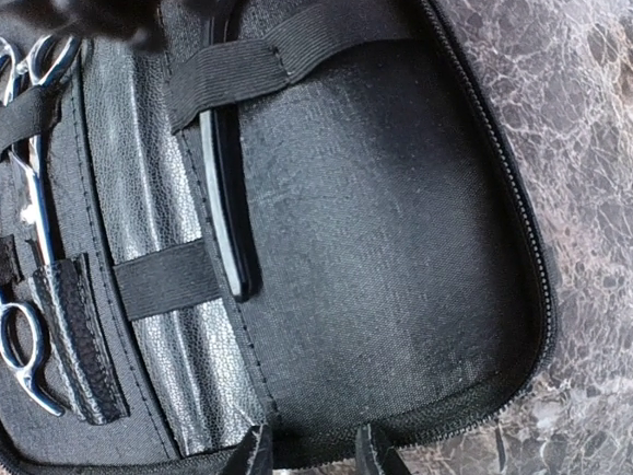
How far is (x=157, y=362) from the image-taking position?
0.101 metres

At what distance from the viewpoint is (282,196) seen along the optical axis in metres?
0.099

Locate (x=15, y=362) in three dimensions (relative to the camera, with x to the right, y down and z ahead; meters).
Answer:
(-0.108, 0.044, 0.099)

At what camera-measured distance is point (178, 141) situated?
0.102 m

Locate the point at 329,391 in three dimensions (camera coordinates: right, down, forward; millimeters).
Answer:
(4, 42, 96)

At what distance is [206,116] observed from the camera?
0.312 feet

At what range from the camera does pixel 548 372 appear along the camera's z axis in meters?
0.096

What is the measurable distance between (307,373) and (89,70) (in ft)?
0.412

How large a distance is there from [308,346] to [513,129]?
0.289 feet

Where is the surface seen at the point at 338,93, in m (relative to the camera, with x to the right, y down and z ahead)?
(0.006, -0.040, 0.099)

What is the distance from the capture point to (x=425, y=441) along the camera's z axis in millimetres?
91

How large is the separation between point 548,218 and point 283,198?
0.079 m

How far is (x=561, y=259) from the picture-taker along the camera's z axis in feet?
0.321

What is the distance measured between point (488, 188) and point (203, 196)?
3.10 inches

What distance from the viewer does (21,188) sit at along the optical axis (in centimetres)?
10.4

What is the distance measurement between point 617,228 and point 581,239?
0.017m

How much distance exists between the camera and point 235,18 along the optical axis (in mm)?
104
